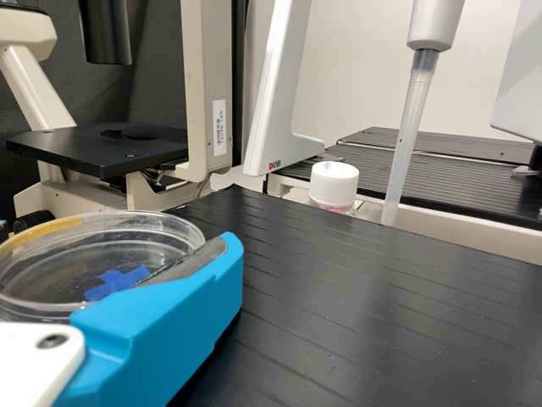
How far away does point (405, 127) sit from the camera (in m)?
0.303

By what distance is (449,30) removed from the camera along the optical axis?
0.276 meters

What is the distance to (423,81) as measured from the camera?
293 mm

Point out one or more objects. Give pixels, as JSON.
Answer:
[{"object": "petri dish", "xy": [51, 264]}]

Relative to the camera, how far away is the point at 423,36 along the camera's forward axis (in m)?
0.278

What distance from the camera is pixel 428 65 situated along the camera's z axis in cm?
28.9
